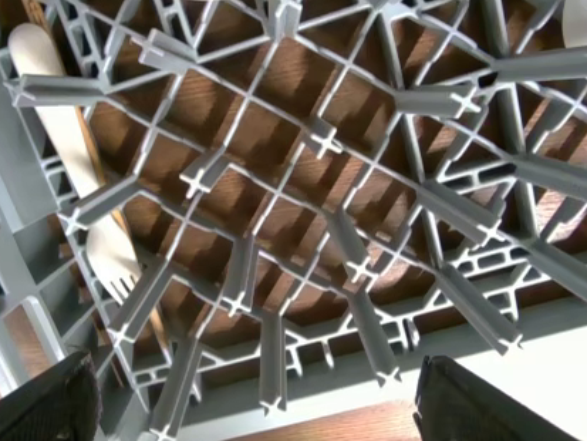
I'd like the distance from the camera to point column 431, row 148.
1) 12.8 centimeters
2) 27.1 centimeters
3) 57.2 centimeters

2) 27.1 centimeters

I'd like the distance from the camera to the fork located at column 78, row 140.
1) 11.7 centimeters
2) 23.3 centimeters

2) 23.3 centimeters

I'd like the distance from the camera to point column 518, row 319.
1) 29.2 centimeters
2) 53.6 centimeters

1) 29.2 centimeters

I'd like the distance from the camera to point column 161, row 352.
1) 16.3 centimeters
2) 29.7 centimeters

2) 29.7 centimeters

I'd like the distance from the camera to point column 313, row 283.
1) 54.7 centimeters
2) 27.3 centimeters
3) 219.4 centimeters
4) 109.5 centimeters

2) 27.3 centimeters

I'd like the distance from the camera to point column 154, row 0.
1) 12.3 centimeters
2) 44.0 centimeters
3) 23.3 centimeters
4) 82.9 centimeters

3) 23.3 centimeters

